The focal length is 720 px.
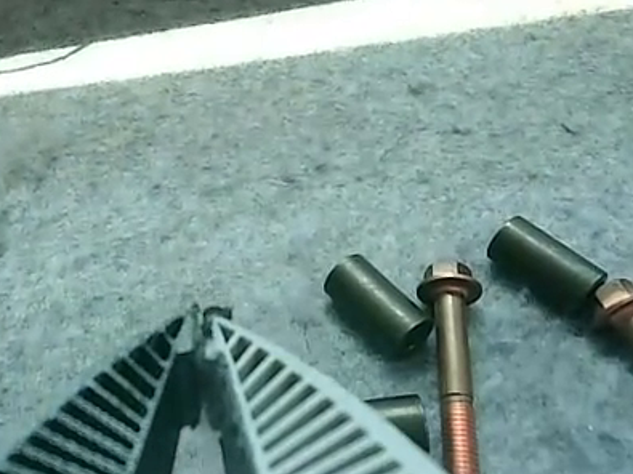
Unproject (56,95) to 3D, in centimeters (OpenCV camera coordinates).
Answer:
(-12.2, -6.7, 32.8)

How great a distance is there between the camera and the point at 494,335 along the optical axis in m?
0.242

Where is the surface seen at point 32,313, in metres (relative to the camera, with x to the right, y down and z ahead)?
(-0.101, 0.027, 0.250)

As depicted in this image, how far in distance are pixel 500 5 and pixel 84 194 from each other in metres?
0.218

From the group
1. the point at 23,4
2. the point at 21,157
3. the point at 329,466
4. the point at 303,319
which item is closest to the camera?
the point at 329,466

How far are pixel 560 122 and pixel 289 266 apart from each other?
5.09 inches

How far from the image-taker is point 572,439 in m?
0.220

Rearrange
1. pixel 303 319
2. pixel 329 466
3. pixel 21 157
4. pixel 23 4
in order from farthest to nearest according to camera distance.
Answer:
pixel 23 4, pixel 21 157, pixel 303 319, pixel 329 466

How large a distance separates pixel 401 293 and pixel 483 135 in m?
0.095

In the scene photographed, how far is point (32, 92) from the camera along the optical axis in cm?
33.1

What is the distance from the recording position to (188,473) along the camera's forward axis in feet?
0.703

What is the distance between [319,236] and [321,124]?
6.2 cm

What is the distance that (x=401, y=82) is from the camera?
0.324m

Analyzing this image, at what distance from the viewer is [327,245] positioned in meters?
0.267

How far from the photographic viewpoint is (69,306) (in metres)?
0.252

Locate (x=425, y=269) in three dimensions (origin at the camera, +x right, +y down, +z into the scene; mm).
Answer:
(38, 11, 259)

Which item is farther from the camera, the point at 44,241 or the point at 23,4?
the point at 23,4

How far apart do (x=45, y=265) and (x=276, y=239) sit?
88 millimetres

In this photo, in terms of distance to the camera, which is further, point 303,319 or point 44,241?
point 44,241

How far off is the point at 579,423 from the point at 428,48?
18.4 cm

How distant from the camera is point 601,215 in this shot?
0.272 metres

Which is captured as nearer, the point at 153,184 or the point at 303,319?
the point at 303,319

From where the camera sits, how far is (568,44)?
336 millimetres
